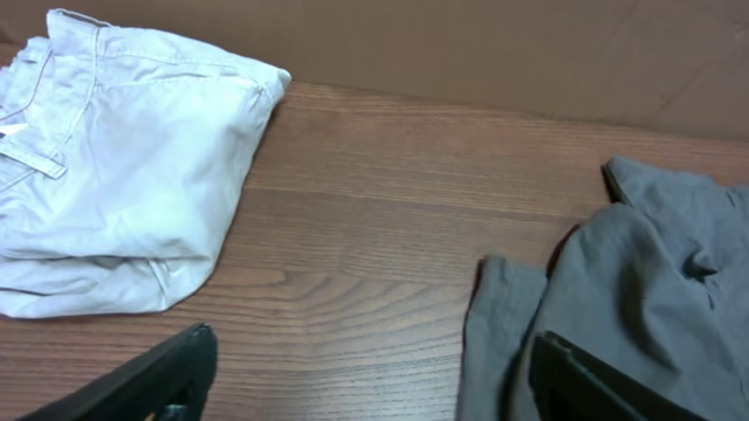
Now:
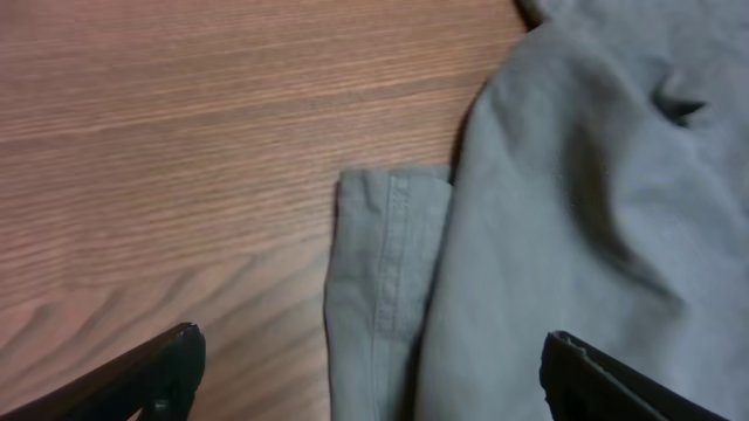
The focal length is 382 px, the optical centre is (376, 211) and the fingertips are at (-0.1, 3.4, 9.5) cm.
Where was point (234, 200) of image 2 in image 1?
[424, 253]
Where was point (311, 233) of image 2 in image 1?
[462, 282]
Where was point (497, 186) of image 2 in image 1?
[576, 286]
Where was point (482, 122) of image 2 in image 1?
[572, 248]
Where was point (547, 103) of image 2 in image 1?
[613, 248]
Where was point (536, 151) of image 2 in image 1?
[602, 272]
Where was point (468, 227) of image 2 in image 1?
[556, 304]
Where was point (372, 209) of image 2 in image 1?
[503, 280]
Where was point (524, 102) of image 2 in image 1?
[600, 244]
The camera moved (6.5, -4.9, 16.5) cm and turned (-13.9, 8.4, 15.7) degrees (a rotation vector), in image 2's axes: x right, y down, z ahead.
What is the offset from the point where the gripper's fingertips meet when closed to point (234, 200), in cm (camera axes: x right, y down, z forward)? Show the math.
In image 1: (424, 253)
Lens distortion: small
Corrected for the turn = (424, 253) rotated by (13.9, -8.4, -15.7) degrees = (365, 154)
Disparity in x = 365 - 234 = 131 px
Pixels from centre = 365 - 376 = -11 px
Depth = (focal length * move right - pixels from centre * move ahead) / disparity = (382 * 6.5 - (-11) * 16.5) / 131 = (2483 - (-181.5)) / 131 = 2664.5 / 131 = 20.3 cm
Right of the camera = (x - centre x) * depth / focal length = (234 - 376) * 20.3 / 382 = -7.5 cm
Down from the camera = (y - centre y) * depth / focal length = (200 - 211) * 20.3 / 382 = -0.6 cm
Offset = (right, down, depth) - fingertips = (-7.5, -0.6, 20.3) - (-0.1, 3.4, 9.5) = (-7.4, -4.0, 10.8) cm
Between the fingers? no
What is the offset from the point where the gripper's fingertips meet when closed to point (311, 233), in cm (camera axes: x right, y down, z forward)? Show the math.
In image 1: (462, 282)
Lens distortion: small
Corrected for the turn = (462, 282) rotated by (13.9, -8.4, -15.7) degrees = (407, 171)
Disparity in x = 407 - 311 = 96 px
Pixels from centre = 407 - 376 = 31 px
Depth = (focal length * move right - pixels from centre * move ahead) / disparity = (382 * 6.5 - 31 * 16.5) / 96 = (2483 - 511.5) / 96 = 1971.5 / 96 = 20.5 cm
Right of the camera = (x - centre x) * depth / focal length = (311 - 376) * 20.5 / 382 = -3.5 cm
Down from the camera = (y - centre y) * depth / focal length = (233 - 211) * 20.5 / 382 = 1.2 cm
Offset = (right, down, depth) - fingertips = (-3.5, 1.2, 20.5) - (-0.1, 3.4, 9.5) = (-3.4, -2.2, 11.0) cm
Between the fingers? no
